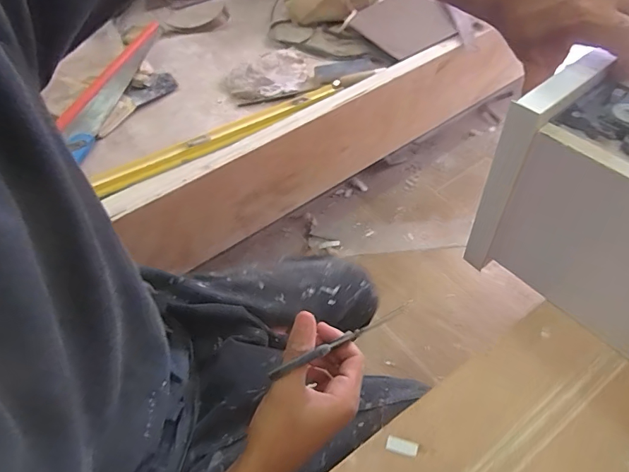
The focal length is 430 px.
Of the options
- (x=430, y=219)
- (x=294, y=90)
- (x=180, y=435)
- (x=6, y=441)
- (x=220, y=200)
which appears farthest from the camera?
(x=430, y=219)

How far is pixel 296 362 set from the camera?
1.090ft

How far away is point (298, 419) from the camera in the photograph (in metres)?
0.333

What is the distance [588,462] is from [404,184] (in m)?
0.941

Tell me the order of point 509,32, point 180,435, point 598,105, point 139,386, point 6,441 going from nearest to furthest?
point 6,441, point 598,105, point 509,32, point 139,386, point 180,435

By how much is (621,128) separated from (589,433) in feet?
0.703

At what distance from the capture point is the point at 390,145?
3.041ft

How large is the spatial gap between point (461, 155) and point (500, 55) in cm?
31.7

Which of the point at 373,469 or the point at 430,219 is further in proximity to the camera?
the point at 430,219

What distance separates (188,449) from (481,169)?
103.5 cm

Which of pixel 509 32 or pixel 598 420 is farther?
pixel 509 32

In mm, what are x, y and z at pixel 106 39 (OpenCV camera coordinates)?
(-430, -406, 908)

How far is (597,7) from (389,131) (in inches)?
24.45

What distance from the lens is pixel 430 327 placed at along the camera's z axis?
917 millimetres

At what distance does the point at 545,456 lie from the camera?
29.2cm

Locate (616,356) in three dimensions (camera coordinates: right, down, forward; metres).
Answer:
(0.240, 0.095, 0.327)

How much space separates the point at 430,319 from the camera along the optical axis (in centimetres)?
93.0

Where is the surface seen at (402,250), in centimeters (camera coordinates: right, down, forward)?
(21.7, 3.6, 104.7)

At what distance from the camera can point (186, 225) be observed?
0.725 meters

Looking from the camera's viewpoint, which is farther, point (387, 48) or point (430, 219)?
point (430, 219)

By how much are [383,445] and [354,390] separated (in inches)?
2.31

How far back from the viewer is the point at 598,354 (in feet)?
1.075

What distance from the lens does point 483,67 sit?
3.170ft
